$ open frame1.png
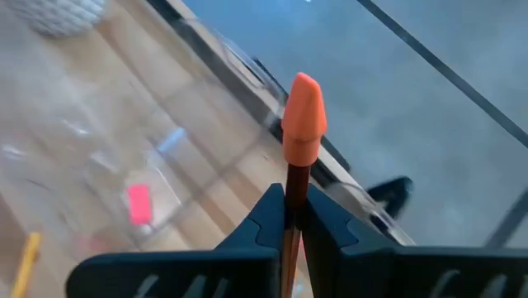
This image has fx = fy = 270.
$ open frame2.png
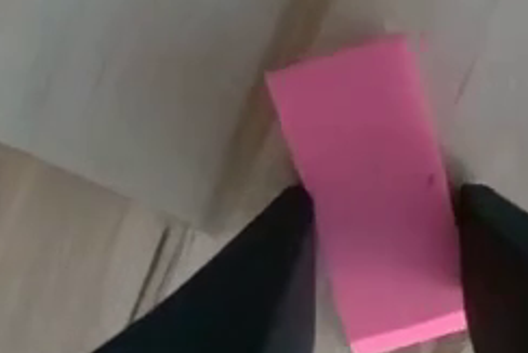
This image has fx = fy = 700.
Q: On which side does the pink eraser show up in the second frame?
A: right
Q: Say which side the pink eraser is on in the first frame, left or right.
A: left
